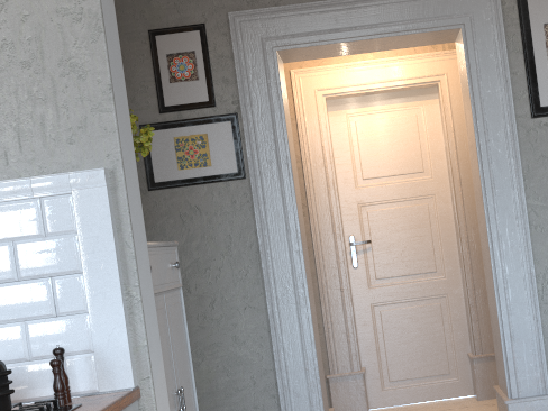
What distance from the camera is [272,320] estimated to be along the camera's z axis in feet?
16.3

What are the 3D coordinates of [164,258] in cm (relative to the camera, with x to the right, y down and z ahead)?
(-39, 19, 367)

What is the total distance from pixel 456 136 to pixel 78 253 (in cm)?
414

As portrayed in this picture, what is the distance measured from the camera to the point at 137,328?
3068 mm

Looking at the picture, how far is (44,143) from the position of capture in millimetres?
3113

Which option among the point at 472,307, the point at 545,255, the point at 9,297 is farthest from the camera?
the point at 472,307

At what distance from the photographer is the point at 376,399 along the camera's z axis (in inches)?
271

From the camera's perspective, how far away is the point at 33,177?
3068 millimetres

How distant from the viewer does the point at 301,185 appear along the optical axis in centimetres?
682

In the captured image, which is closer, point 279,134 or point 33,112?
point 33,112

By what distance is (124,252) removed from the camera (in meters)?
3.08

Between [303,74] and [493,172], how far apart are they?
2249mm

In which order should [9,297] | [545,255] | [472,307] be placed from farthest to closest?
[472,307] > [545,255] > [9,297]

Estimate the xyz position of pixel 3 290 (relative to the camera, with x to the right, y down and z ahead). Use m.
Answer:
(-0.79, 0.25, 3.07)

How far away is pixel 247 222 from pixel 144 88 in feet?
2.75

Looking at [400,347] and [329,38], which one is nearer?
[329,38]

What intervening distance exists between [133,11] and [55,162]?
7.14 feet

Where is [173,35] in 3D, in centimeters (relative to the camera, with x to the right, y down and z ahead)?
(-49, -84, 509)

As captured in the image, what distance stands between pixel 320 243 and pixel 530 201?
2148mm

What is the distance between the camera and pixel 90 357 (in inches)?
120

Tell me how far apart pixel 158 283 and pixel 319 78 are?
3.57m

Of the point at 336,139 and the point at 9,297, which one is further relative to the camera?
the point at 336,139

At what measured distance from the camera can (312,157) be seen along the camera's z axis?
22.4 feet
